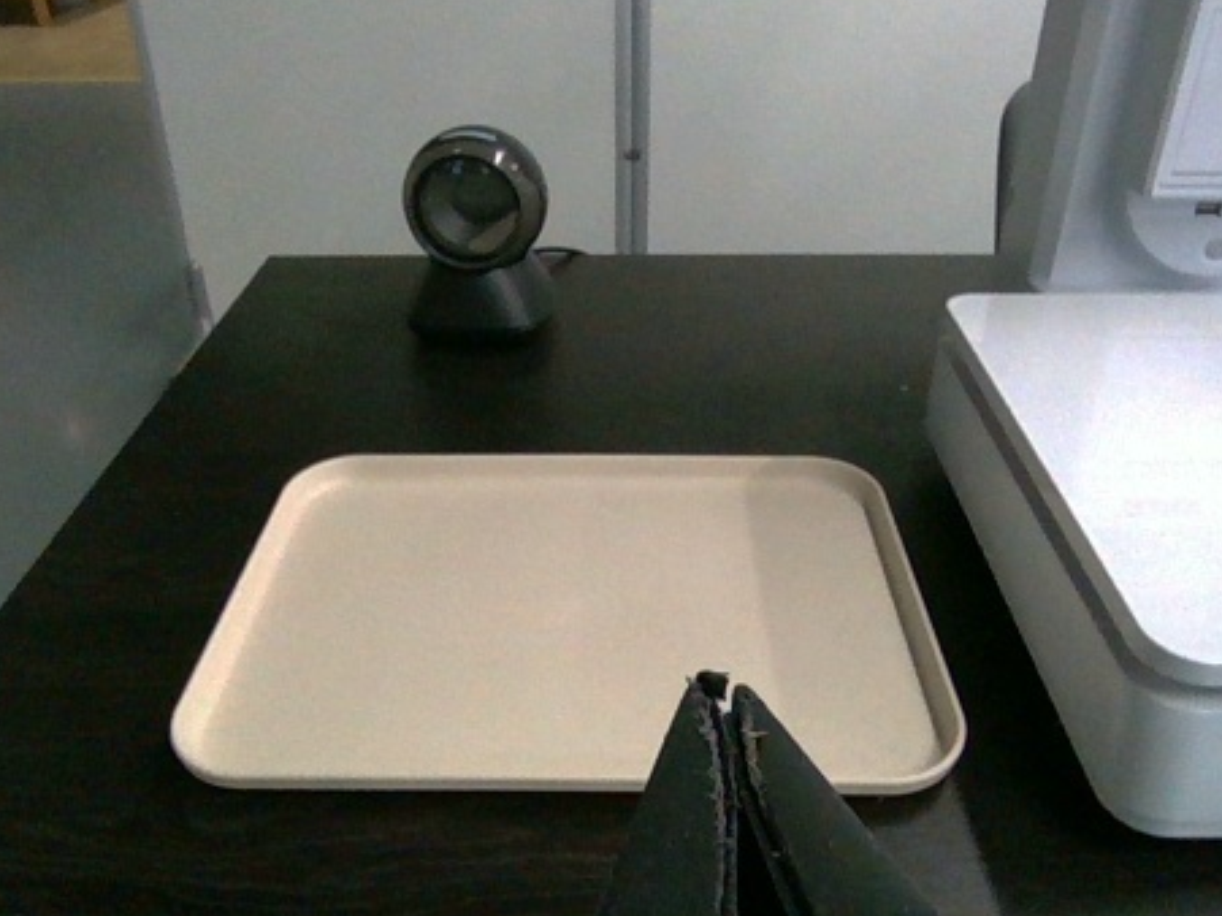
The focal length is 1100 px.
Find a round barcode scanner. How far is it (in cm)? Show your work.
Location: (475, 182)
Edge pixels: (473, 125), (483, 339)
Apparent size = √((483 − 473)² + (339 − 125)²) = 214 px
Physical size ≈ 13.3 cm
Distance = focal length × physical size ÷ apparent size = 1100 × 13.3 ÷ 214 = 68.4 cm
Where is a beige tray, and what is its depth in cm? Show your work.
Location: (445, 621)
Edge pixels: (221, 620), (928, 626)
Apparent size = √((928 − 221)² + (626 − 620)²) = 707 px
Physical size ≈ 29.8 cm
Distance = focal length × physical size ÷ apparent size = 1100 × 29.8 ÷ 707 = 46.4 cm
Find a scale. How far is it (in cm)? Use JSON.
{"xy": [1198, 74], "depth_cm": 54.1}
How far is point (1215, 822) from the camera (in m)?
0.35
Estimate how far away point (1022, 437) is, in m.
0.44
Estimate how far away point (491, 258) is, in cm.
69.5
